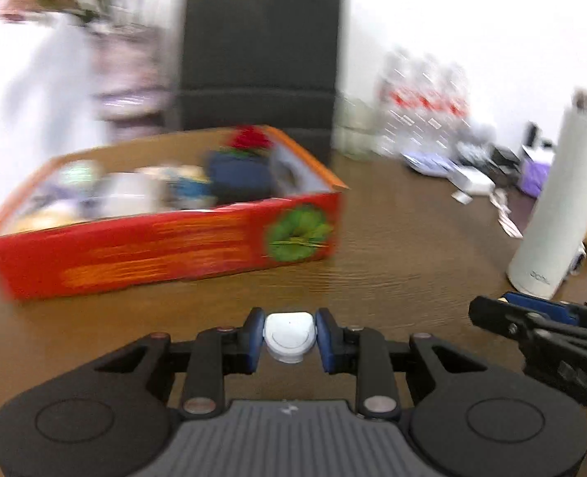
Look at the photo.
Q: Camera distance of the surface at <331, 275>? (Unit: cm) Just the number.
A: 26.9
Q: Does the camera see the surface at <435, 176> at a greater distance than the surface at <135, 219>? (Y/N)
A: Y
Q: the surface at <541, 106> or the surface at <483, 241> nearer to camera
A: surface at <483, 241>
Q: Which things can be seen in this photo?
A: There is a brown table, an open box of assorted items, a small white object between black gripper fingers, clear bottles, a tall white object and something purple.
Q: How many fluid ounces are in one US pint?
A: 16 fluid ounces
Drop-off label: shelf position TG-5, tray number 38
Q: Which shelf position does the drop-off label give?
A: The label gives shelf position TG-5.
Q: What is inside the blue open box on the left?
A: The box is red, with assorted items inside.
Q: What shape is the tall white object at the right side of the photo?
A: It is shaped like a cylinder.
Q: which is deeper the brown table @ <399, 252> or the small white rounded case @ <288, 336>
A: brown table
